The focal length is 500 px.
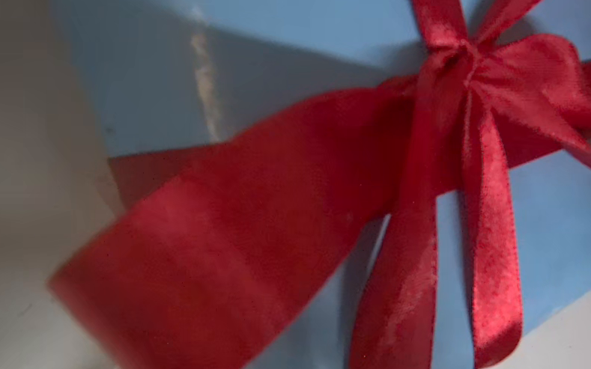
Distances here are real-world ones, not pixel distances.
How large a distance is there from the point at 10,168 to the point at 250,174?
81 millimetres

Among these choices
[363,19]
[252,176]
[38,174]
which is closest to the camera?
[252,176]

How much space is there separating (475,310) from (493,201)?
0.094 feet

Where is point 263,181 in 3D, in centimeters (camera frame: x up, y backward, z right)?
(0.0, -10.2, -0.5)

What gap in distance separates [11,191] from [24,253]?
15mm

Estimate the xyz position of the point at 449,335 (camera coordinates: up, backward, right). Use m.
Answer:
(-0.039, -0.128, 0.042)

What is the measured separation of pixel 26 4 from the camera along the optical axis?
0.505 feet

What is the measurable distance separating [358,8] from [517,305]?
86mm

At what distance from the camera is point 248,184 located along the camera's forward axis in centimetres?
10.1

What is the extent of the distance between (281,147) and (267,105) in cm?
1.1

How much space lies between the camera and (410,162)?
11.9 cm

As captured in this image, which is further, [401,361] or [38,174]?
[38,174]

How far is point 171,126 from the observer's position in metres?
0.113

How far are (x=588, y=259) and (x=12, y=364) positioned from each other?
0.177m

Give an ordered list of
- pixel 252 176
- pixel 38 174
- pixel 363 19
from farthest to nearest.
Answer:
1. pixel 38 174
2. pixel 363 19
3. pixel 252 176

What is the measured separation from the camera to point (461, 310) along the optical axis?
0.130 m

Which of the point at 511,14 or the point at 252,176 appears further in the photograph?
the point at 511,14

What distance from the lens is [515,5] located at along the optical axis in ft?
0.447

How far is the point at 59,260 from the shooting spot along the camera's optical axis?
15.2cm

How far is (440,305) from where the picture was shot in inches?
5.01

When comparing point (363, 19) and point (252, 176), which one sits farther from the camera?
point (363, 19)

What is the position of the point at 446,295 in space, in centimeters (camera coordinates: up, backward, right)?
(-2.8, -12.8, 4.1)

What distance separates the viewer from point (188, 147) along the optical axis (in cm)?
11.1
